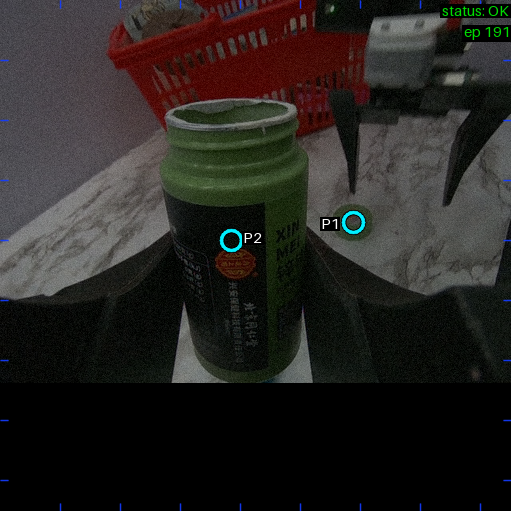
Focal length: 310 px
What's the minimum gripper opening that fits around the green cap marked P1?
4.8cm
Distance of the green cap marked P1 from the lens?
39.8cm
